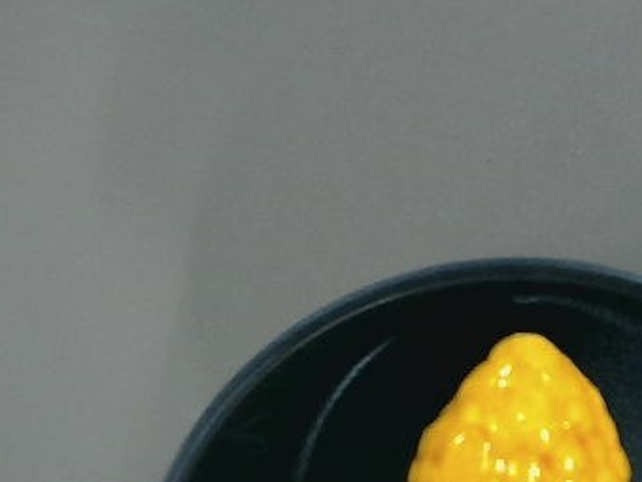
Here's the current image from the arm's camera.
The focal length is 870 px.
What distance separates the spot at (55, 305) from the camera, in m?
0.302
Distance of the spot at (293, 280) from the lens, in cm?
28.1
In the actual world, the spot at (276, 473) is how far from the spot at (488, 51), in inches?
5.6
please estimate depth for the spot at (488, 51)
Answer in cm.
26.7
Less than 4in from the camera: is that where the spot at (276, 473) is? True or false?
false
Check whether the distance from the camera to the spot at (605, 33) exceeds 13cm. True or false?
true
